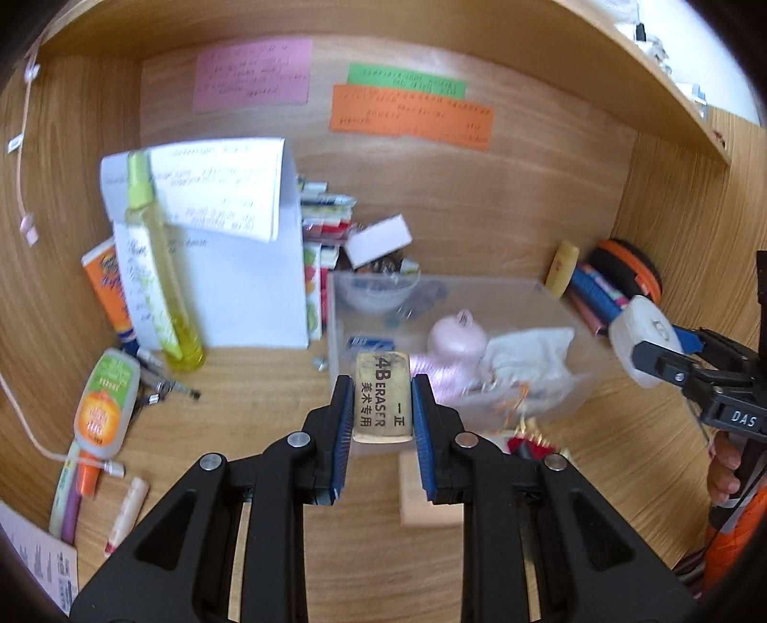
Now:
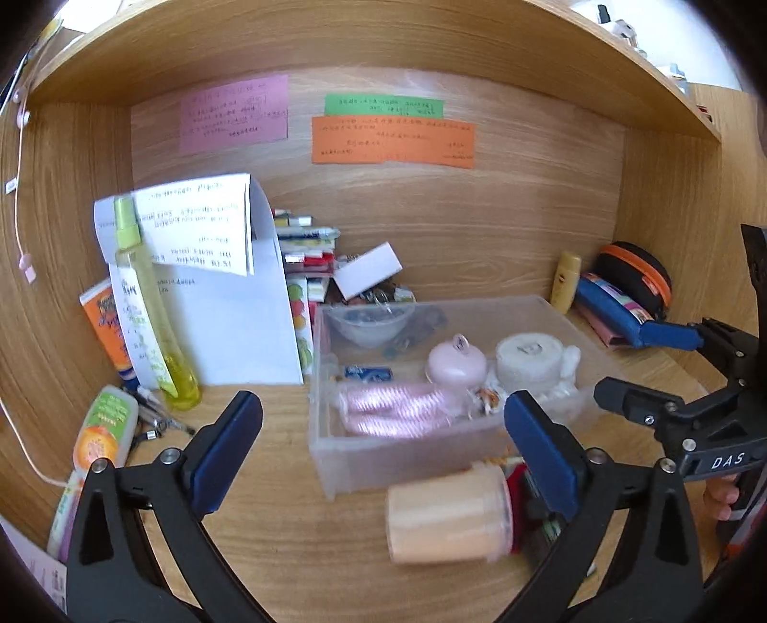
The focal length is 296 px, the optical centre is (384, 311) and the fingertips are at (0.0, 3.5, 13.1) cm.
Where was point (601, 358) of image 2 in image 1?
[591, 346]
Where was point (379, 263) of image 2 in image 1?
[390, 235]
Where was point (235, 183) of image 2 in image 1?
[267, 147]
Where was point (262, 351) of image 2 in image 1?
[270, 314]
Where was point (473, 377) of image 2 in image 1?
[473, 353]
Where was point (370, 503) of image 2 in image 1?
[375, 468]
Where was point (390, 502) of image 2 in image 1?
[402, 468]
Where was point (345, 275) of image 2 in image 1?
[356, 243]
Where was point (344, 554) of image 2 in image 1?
[352, 517]
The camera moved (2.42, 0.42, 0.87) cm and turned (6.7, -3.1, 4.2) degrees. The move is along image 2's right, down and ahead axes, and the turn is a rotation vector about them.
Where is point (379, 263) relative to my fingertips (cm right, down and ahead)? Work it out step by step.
Same point in image 1: (390, 235)
Lens distortion: small
With the camera's turn undone = (390, 235) rotated by (-6.7, 3.1, -4.2) degrees = (402, 270)
Parallax in x = 402 - 379 = 23 px
Pixels from centre = 402 - 384 = 18 px
Depth = (focal length * move right - pixels from centre * move ahead) / parallax = (296 * 2.42 - 18 * 0.87) / 23 = (716.32 - 15.66) / 23 = 700.66 / 23 = 30.5 cm
Right of the camera = (x - centre x) * depth / focal length = (379 - 384) * 30.5 / 296 = -0.5 cm
Down from the camera = (y - centre y) * depth / focal length = (263 - 311) * 30.5 / 296 = -4.9 cm
Offset = (right, down, depth) - fingertips = (-0.5, -4.9, 30.5) - (0.0, 3.5, 13.1) = (-0.5, -8.4, 17.4) cm
Would closing now pinch that exact spot? no
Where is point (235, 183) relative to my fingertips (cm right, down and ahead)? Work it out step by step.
Same point in image 1: (267, 147)
Lens distortion: too large to triangulate
Depth ~ 15.9 cm
Right of the camera ~ -9.6 cm
Down from the camera ~ -8.2 cm
Offset = (right, down, depth) - fingertips = (-9.6, -8.2, 15.9) - (0.0, 3.5, 13.1) = (-9.6, -11.7, 2.8) cm
Would closing now pinch that exact spot? no
